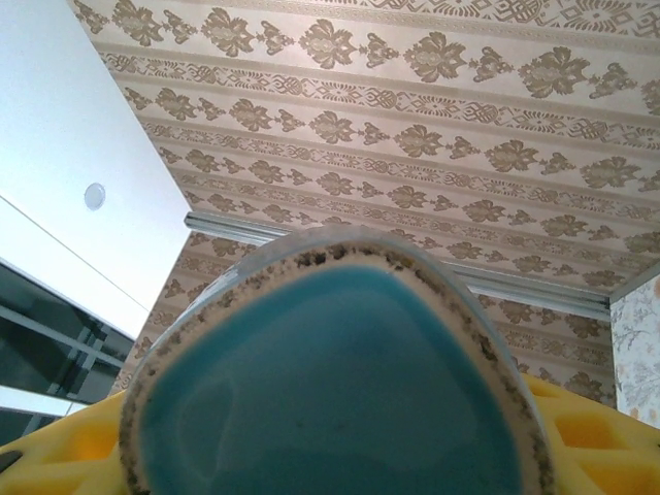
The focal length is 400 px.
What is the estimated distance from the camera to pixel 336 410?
0.189ft

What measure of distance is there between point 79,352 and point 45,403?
774 millimetres

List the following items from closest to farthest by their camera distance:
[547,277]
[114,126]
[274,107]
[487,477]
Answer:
1. [487,477]
2. [274,107]
3. [547,277]
4. [114,126]

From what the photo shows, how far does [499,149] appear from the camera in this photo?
0.578 m

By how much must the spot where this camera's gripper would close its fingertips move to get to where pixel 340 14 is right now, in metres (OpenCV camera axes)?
(0.008, -0.306, 0.373)

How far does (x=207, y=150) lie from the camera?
75.8 centimetres

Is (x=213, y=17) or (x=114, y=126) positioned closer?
(x=213, y=17)

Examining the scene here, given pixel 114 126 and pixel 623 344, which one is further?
pixel 114 126

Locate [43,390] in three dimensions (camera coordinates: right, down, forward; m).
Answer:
(-1.895, 0.937, 2.606)

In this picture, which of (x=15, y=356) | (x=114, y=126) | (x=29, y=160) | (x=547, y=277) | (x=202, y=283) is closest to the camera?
(x=547, y=277)

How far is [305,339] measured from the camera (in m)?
0.057

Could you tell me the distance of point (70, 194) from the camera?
1.864m

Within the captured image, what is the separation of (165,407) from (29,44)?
6.338ft

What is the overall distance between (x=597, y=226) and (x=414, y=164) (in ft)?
1.067

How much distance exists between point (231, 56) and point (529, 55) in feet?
1.252

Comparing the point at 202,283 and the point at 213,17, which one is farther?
the point at 202,283

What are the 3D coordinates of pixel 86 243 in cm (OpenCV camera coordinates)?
(-127.1, -1.7, 205.5)

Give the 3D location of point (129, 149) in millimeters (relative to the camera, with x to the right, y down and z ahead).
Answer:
(-1042, -502, 2046)

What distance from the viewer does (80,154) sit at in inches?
71.98

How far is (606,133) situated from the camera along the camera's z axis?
1.673ft

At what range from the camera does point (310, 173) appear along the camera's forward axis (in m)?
0.743

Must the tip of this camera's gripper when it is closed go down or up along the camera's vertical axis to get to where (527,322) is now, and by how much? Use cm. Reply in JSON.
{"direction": "down", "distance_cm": 12.3}

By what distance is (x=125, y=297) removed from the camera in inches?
97.88

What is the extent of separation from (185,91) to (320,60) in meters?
0.245

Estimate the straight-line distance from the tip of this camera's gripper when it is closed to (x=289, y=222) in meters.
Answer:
0.832

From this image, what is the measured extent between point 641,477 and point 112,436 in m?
0.094

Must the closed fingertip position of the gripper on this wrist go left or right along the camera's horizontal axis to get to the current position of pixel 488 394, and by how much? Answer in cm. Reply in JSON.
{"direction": "right", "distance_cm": 2.0}
